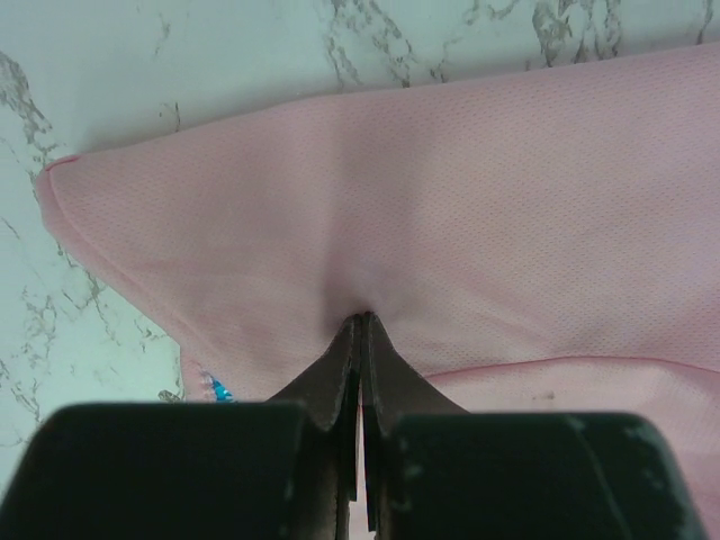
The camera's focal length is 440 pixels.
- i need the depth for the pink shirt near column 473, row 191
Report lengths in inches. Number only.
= 5.0
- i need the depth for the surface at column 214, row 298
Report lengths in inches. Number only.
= 5.7
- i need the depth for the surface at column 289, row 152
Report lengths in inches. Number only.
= 5.0
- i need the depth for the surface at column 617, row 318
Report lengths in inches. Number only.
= 5.5
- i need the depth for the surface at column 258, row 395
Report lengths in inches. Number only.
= 6.2
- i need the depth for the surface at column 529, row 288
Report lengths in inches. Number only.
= 5.4
